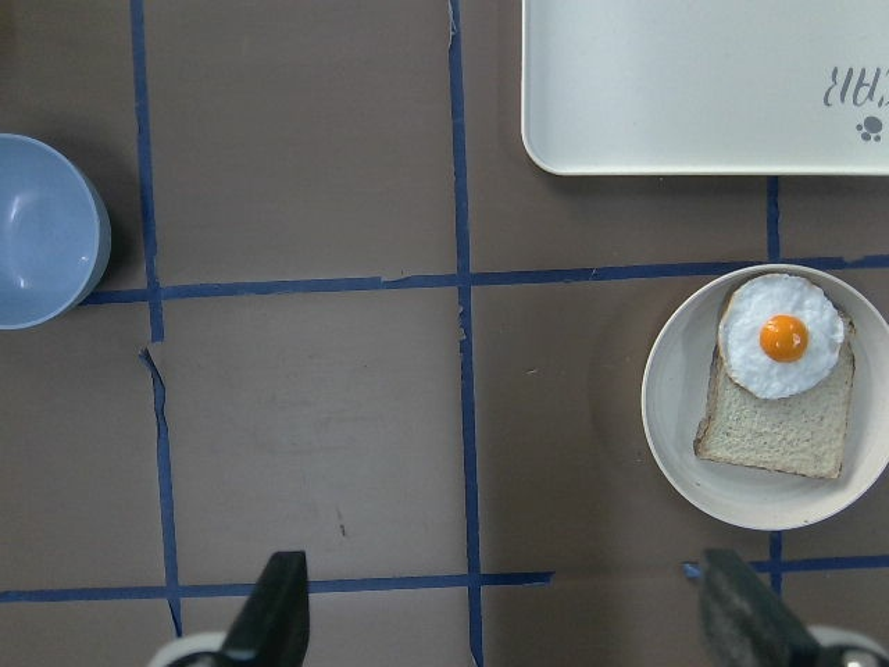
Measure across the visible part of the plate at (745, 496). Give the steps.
True size ≈ 19.9 cm
Edges: (765, 266), (765, 528)
Apparent size = 528 − 266 = 262 px
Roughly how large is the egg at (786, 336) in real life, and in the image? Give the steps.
True size ≈ 9.2 cm
Edges: (718, 336), (843, 336)
Apparent size = 843 − 718 = 125 px
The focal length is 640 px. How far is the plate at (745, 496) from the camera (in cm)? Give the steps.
Distance = focal length × true size ÷ apparent size = 640 × 19.9 ÷ 262 = 48.6 cm
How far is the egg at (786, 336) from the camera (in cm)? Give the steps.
Distance = focal length × true size ÷ apparent size = 640 × 9.2 ÷ 125 = 47.1 cm
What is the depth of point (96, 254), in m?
0.45
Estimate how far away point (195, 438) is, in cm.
50.4
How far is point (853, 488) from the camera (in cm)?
48.5
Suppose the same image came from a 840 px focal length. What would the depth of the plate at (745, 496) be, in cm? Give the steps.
Distance = focal length × true size ÷ apparent size = 840 × 19.9 ÷ 262 = 63.8 cm
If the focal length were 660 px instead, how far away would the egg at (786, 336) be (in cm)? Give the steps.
Distance = focal length × true size ÷ apparent size = 660 × 9.2 ÷ 125 = 48.6 cm
